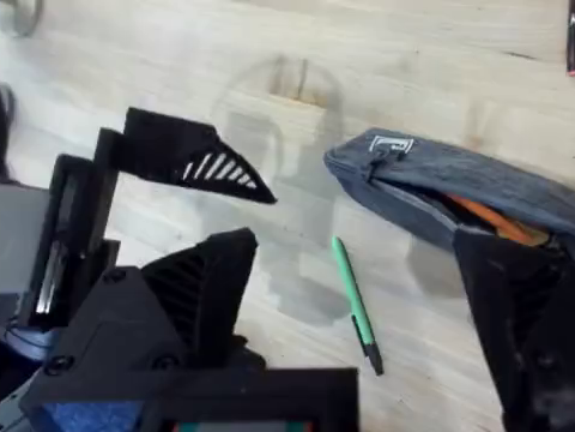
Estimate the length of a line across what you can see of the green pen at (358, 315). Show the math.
True size ≈ 14.6 cm
Edges: (333, 237), (378, 374)
Apparent size = √((378 - 333)² + (374 - 237)²) = 144 px
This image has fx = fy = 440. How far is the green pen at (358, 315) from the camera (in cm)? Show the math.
Distance = focal length × true size / apparent size = 440 × 14.6 / 144 = 44.6 cm
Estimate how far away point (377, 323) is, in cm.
44.8
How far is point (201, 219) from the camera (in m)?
0.534
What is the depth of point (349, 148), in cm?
39.5
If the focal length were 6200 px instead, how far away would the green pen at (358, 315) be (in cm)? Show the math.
Distance = focal length × true size / apparent size = 6200 × 14.6 / 144 = 628.6 cm
